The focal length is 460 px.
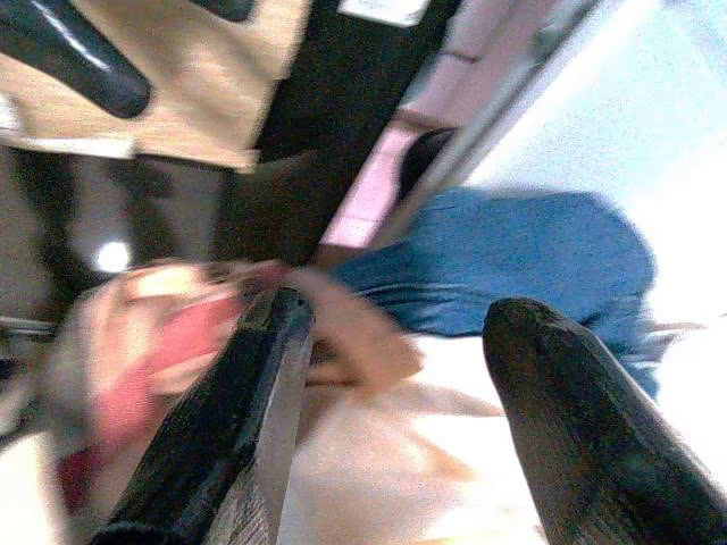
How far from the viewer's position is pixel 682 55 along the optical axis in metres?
0.27

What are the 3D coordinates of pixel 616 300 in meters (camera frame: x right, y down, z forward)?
(0.152, 0.021, 0.277)

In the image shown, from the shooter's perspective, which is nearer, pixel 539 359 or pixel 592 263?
pixel 539 359

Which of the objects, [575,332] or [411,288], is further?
[411,288]

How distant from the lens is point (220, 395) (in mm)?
64

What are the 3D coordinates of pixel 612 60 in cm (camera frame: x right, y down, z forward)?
(16.6, -13.7, 30.8)

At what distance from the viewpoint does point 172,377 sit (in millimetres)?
133

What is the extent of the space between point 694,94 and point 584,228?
93 mm

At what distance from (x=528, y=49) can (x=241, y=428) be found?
1.271 feet

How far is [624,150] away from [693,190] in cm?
4.9

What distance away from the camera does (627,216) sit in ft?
0.94

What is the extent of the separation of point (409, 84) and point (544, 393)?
1.327 ft

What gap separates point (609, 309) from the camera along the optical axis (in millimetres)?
276

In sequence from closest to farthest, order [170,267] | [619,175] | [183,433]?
[183,433], [170,267], [619,175]

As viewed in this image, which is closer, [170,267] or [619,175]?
[170,267]

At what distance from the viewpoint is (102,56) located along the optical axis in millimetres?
123

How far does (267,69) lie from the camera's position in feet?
1.25

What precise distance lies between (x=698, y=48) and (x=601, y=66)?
0.07 meters

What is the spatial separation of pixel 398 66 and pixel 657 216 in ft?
0.80

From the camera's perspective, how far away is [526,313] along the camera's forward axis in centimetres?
9.0

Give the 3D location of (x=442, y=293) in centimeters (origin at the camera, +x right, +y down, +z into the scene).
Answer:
(3.6, 1.3, 21.5)

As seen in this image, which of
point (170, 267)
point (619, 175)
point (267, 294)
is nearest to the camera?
point (267, 294)

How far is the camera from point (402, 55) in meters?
0.40
